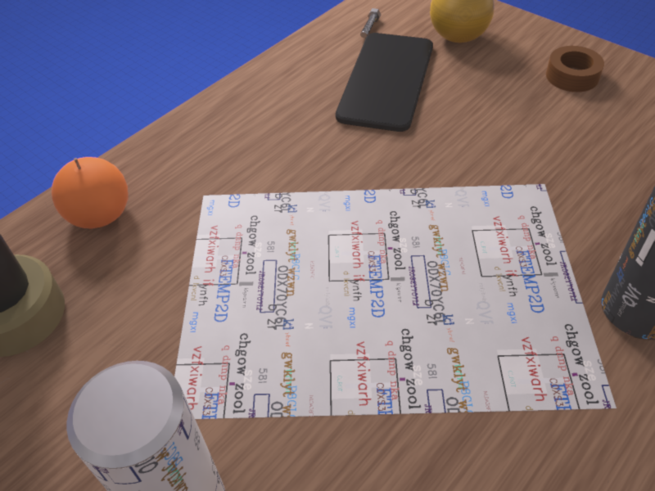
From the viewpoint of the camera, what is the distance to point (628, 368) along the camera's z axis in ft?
1.466

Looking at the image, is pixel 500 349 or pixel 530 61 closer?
pixel 500 349

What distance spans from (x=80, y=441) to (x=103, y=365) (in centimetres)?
18.6

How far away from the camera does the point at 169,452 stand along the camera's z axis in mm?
294

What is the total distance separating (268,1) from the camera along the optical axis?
6.397 feet

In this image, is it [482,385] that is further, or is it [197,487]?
[482,385]

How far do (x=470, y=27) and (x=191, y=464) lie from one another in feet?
1.726

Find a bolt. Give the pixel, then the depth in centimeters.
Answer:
[370,22], 72.4 centimeters

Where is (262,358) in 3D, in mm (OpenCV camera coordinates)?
(-46, 81, 463)

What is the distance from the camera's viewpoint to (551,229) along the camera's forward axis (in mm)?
530

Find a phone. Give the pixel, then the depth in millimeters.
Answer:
(386, 83), 653 millimeters

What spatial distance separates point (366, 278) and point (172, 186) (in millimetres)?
200

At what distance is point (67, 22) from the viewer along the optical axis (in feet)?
6.283

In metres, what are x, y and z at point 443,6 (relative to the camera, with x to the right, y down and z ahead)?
(0.119, -0.245, 0.666)

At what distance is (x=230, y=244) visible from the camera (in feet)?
1.750

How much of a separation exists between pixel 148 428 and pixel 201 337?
0.189 meters

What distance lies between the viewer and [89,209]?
1.689 feet

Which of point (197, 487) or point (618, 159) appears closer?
point (197, 487)

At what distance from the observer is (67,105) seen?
1.655 metres
